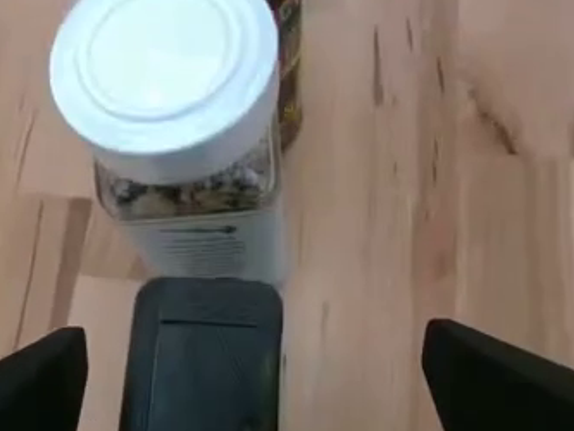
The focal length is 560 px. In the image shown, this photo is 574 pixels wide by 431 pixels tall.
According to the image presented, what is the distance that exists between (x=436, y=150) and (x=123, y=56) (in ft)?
0.472

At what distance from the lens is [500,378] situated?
0.086 meters

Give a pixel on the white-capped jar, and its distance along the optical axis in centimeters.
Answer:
(169,69), 10.7 centimeters

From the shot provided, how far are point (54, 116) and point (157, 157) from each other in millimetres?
154

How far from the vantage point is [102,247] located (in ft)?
0.684

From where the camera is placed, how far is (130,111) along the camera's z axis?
104mm

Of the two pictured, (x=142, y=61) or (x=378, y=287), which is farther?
(x=378, y=287)

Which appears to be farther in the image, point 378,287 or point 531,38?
point 531,38

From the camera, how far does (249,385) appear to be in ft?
0.359

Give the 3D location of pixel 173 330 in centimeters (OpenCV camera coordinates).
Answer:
(-2.4, 2.4, 11.3)

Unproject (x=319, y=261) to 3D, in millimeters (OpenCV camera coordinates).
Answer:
(11, 17, 206)

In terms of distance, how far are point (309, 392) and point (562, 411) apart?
122 millimetres

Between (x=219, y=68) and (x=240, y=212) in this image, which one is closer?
(x=219, y=68)

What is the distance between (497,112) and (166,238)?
0.489 feet

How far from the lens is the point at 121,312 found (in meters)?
0.199

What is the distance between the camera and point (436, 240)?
0.685 ft

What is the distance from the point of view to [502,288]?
0.662 ft

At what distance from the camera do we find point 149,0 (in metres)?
0.114
